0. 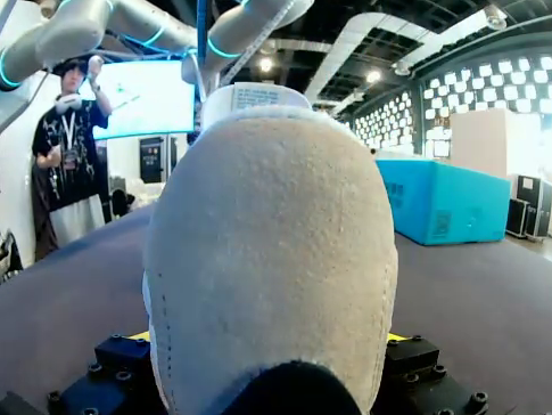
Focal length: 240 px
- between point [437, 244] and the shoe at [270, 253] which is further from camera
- In terms of distance to the camera, between point [437, 244] and the shoe at [270, 253] the larger belongs to point [437, 244].
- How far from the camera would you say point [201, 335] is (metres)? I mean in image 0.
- Point [201, 335] sits 0.045 meters from the camera.
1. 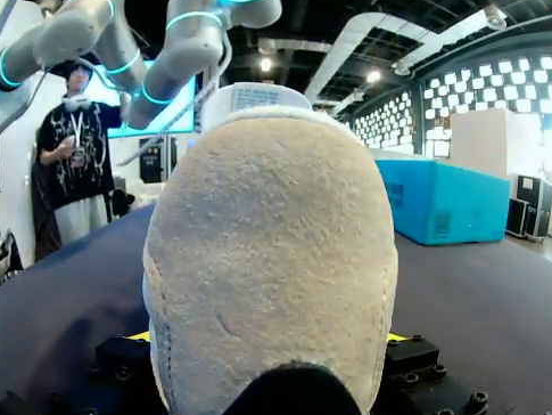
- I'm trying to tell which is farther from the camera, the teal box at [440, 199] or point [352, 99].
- Of the teal box at [440, 199] and point [352, 99], the more distant from the viewpoint is point [352, 99].
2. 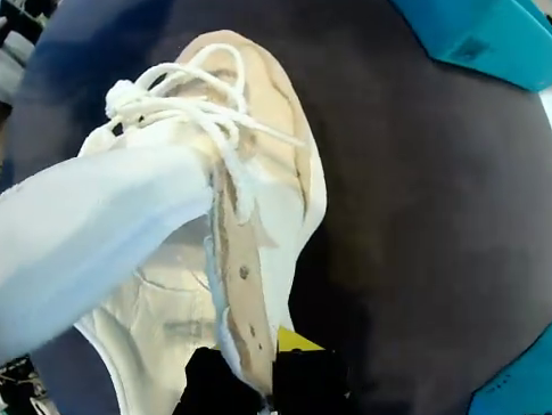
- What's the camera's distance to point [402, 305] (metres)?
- Point [402, 305] has a depth from the camera of 0.169 meters.
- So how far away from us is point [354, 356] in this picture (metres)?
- The camera sees point [354, 356] at a depth of 0.166 meters.
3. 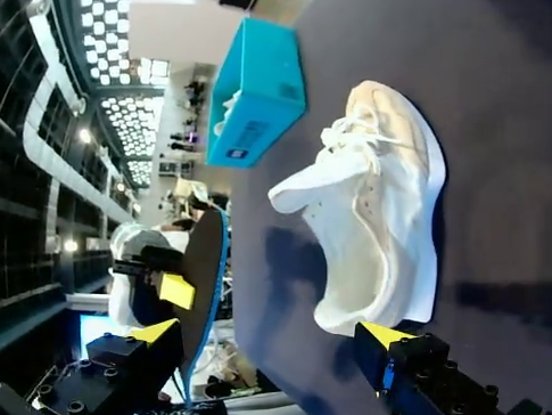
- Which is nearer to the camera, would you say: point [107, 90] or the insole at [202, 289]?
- Of the two, point [107, 90] and the insole at [202, 289], the one nearest the camera is the insole at [202, 289].
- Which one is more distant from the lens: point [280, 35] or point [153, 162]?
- Measured from the camera, the farther of point [280, 35] and point [153, 162] is point [153, 162].
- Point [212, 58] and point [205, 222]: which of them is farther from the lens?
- Between point [212, 58] and point [205, 222], the one lying at greater depth is point [212, 58].
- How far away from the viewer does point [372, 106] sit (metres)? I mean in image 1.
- Point [372, 106] appears at a camera distance of 6.772 meters.
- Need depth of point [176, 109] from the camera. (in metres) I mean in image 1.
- The camera sees point [176, 109] at a depth of 1.650 meters.
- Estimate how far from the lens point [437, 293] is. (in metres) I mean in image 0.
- Judging by eye, point [437, 293] is 0.196 meters from the camera.
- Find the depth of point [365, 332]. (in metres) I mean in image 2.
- Measured from the camera, point [365, 332] is 0.168 meters away.
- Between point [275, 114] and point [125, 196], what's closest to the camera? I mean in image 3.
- The nearer to the camera, of point [275, 114] and point [125, 196], is point [275, 114].
